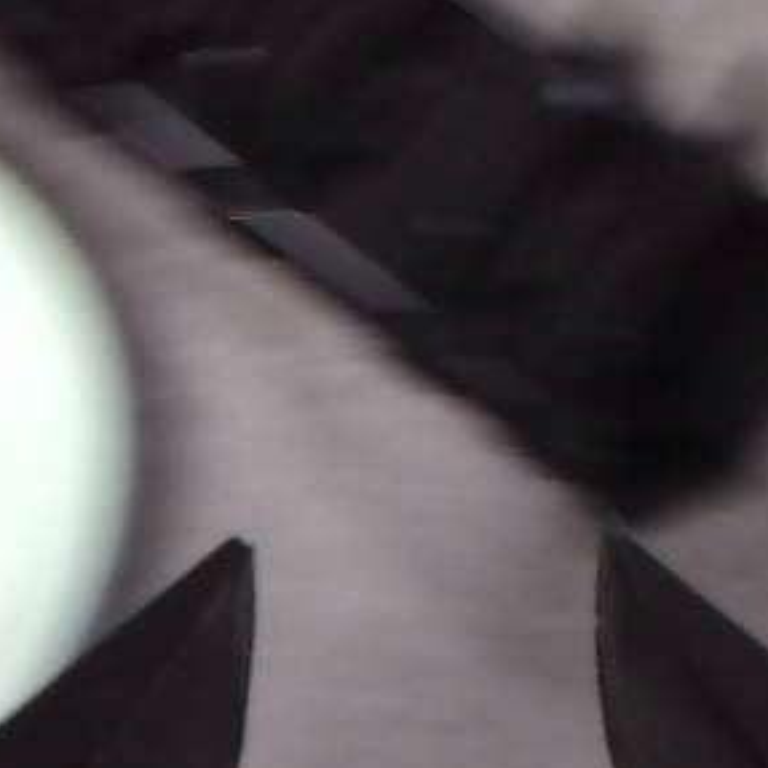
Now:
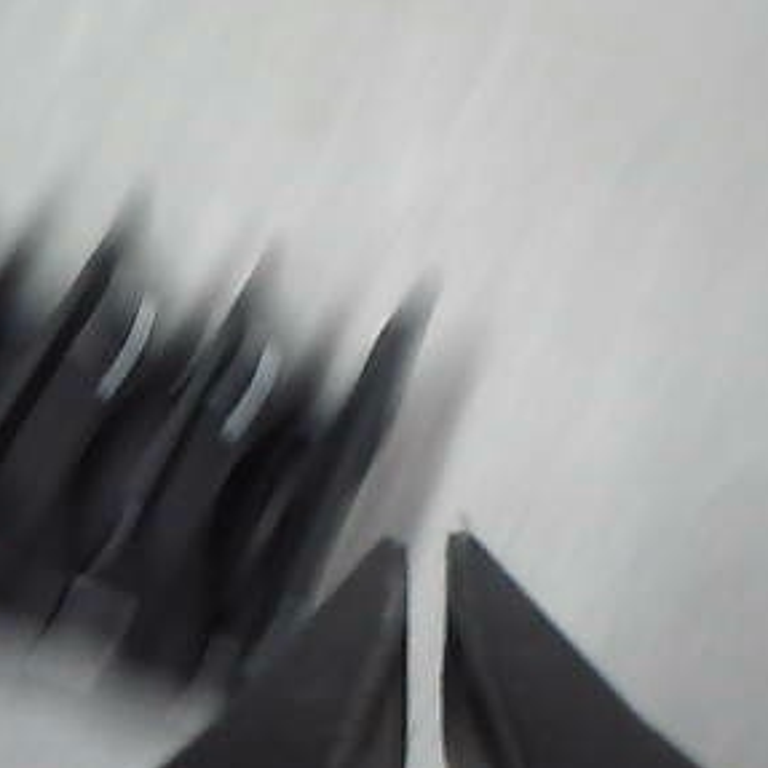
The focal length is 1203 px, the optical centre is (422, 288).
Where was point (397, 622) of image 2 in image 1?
on the gripper
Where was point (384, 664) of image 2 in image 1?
on the gripper
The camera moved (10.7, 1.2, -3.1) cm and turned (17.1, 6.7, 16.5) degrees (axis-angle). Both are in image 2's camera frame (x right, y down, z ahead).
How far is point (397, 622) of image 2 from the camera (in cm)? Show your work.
In image 1: it moves with the camera, so can't triangulate
Depth by eye ≈ 10.3 cm
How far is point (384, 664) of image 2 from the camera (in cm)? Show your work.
In image 1: it moves with the camera, so can't triangulate
Depth by eye ≈ 9.5 cm
